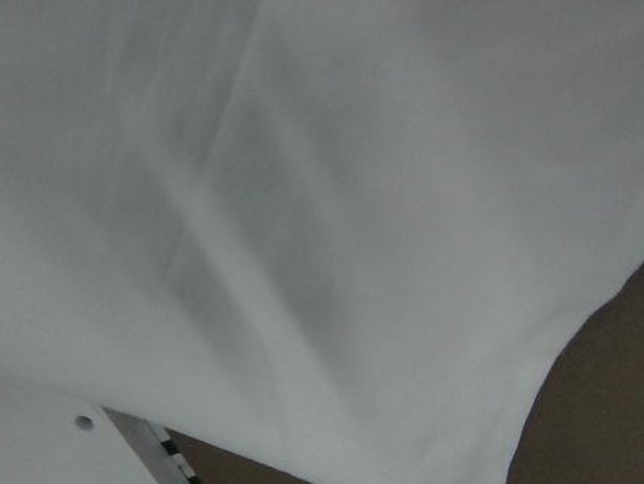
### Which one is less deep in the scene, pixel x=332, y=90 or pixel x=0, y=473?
Pixel x=332, y=90 is nearer.

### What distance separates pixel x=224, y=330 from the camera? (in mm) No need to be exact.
Roughly 221mm from the viewpoint.

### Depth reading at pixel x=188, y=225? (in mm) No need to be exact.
It's roughly 214mm from the lens.

